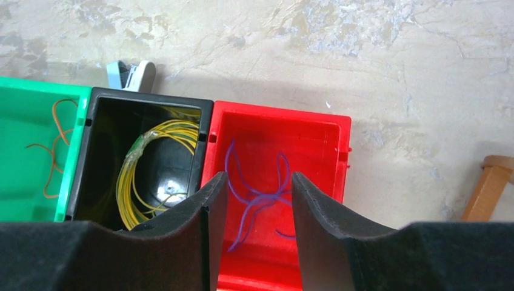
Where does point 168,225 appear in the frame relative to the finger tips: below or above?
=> Below.
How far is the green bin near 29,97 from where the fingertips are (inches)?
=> About 10.7 inches.
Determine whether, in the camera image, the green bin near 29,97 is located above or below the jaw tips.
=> Above.
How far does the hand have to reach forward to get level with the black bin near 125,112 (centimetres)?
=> About 12.6 centimetres.
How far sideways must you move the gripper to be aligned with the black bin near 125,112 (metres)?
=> 0.145 metres to the left.
